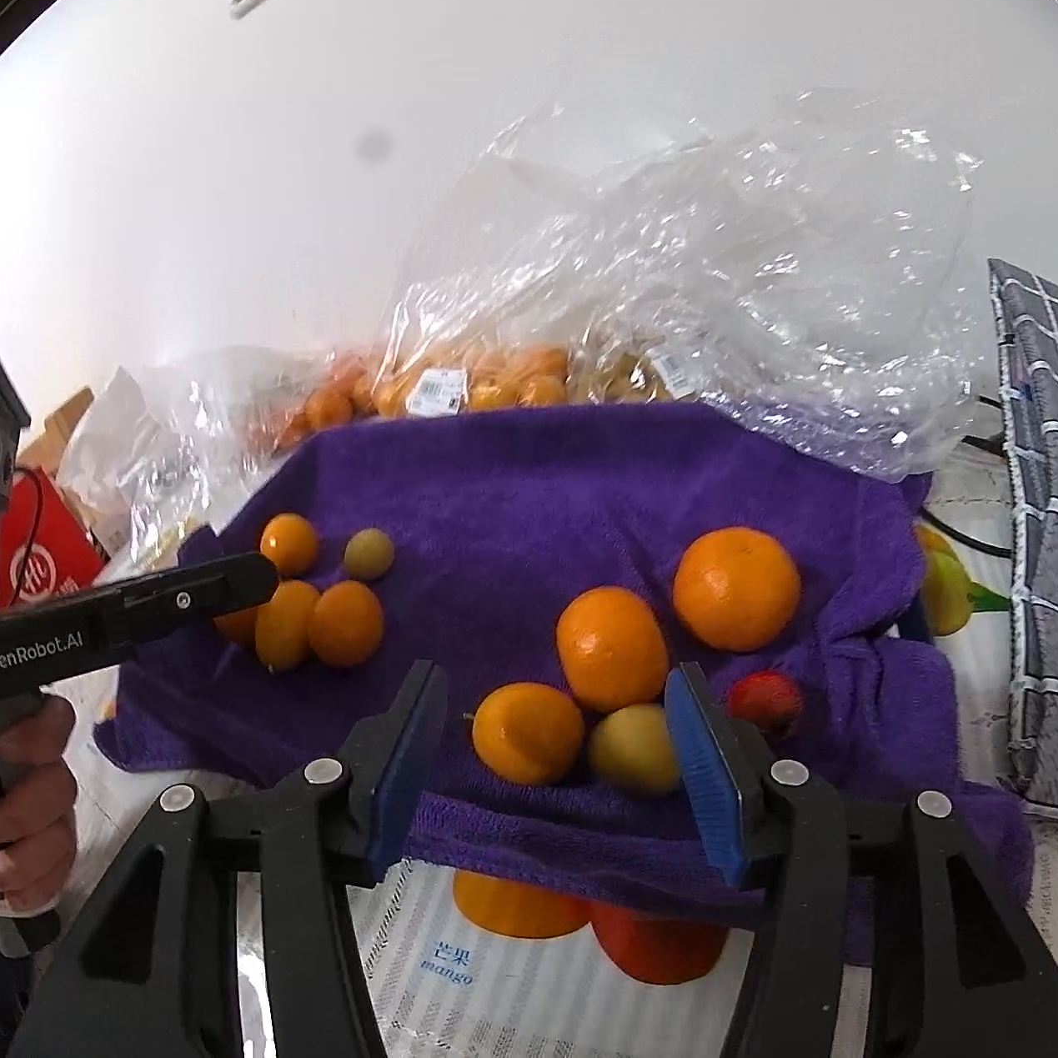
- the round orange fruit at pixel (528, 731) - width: 3 cm
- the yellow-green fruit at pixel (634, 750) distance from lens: 13 cm
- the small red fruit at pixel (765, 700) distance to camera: 13 cm
